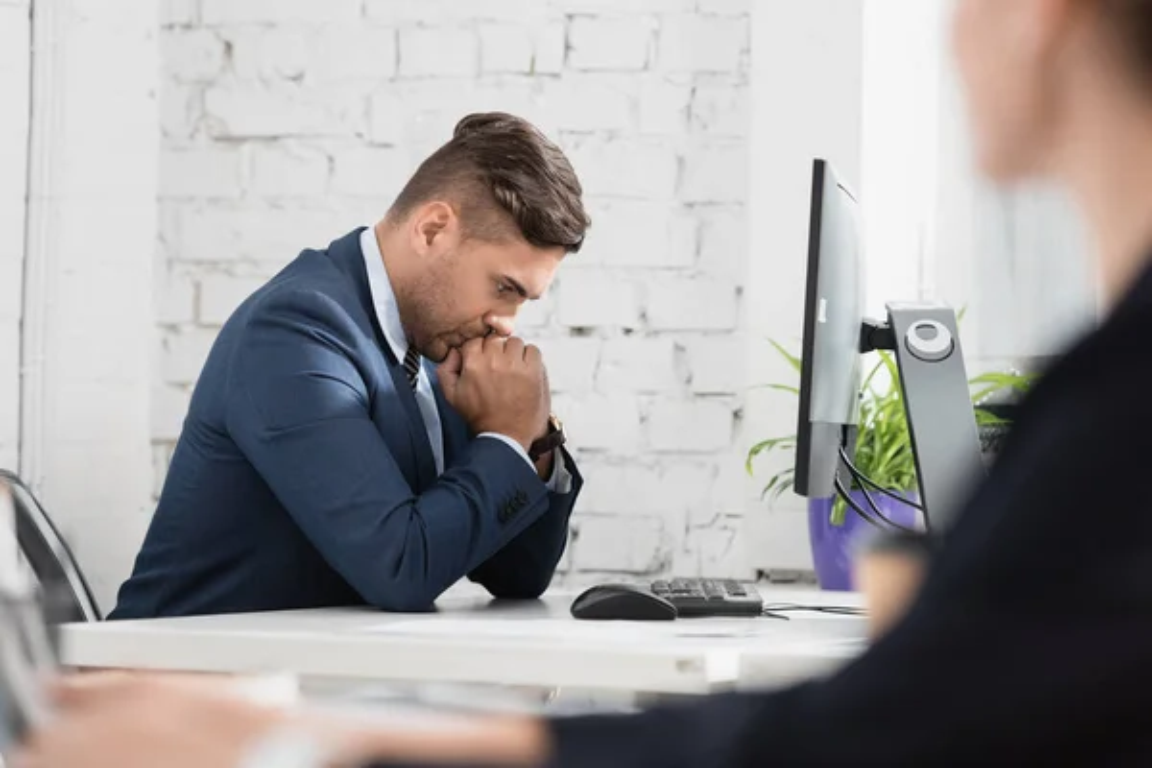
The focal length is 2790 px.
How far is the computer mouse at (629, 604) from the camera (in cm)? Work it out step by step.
Edges: (570, 607), (676, 608)
True span: about 11.5 cm
Span in pixels = sqrt((676 - 570)^2 + (608 - 607)^2) = 106 px
Depth = focal length * true span / span in pixels = 2790 * 11.5 / 106 = 302.7 cm
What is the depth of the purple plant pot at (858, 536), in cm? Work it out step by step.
Edges: (807, 520), (921, 520)
True span: about 15.5 cm
Span in pixels = 921 - 807 = 114 px
Depth = focal length * true span / span in pixels = 2790 * 15.5 / 114 = 379.3 cm
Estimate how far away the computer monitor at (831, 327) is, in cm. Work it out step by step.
Edges: (829, 165), (810, 498)
True span: about 36.6 cm
Span in pixels = sqrt((829 - 810)^2 + (498 - 165)^2) = 334 px
Depth = focal length * true span / span in pixels = 2790 * 36.6 / 334 = 305.7 cm
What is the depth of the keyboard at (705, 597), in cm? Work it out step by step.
Edges: (652, 593), (758, 593)
True span: about 11.9 cm
Span in pixels = 758 - 652 = 106 px
Depth = focal length * true span / span in pixels = 2790 * 11.9 / 106 = 313.2 cm
